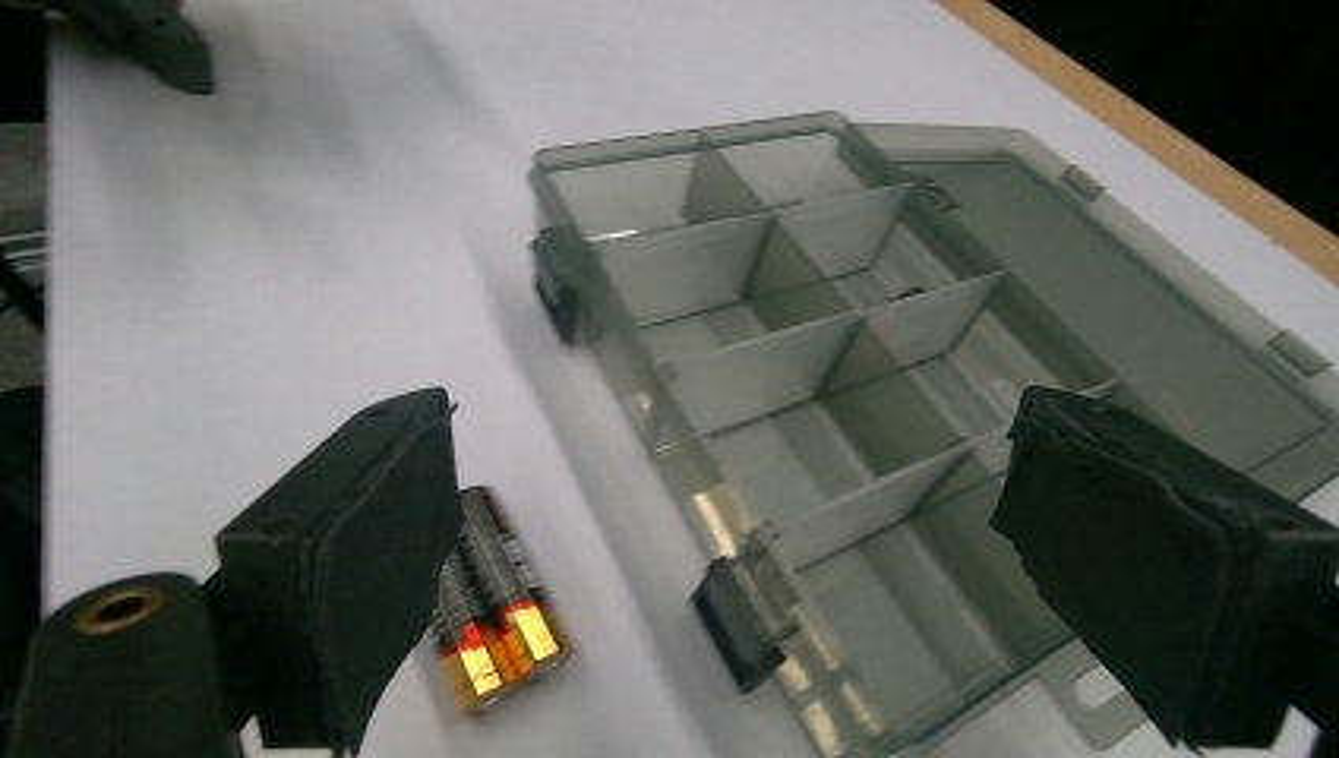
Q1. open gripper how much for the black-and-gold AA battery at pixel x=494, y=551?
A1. 0.5 inches

